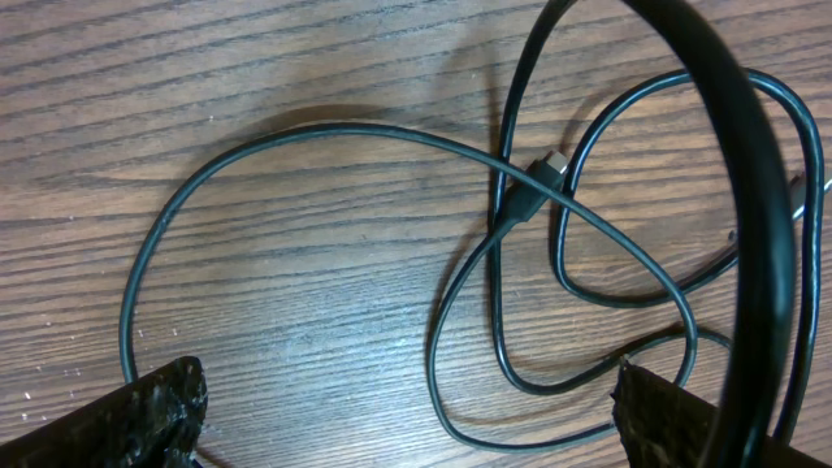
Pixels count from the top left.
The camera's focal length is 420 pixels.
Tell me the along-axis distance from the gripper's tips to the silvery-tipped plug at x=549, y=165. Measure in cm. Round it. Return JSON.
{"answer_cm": 9}

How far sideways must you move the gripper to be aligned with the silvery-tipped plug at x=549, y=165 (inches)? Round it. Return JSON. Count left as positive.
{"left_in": -2}

